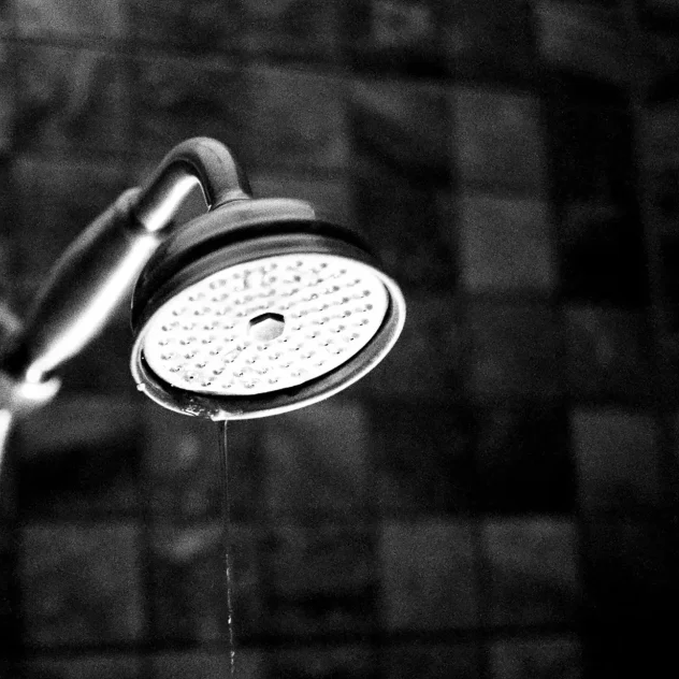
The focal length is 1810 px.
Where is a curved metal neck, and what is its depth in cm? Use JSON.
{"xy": [188, 176], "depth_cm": 54.2}
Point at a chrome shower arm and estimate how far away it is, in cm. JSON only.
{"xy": [114, 261], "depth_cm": 56.6}
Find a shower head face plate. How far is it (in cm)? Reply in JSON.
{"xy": [266, 324], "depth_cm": 51.7}
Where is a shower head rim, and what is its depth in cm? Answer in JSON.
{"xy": [284, 394], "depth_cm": 54.3}
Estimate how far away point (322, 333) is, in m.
0.527
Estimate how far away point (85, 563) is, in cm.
80.6
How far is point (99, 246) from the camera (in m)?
0.567
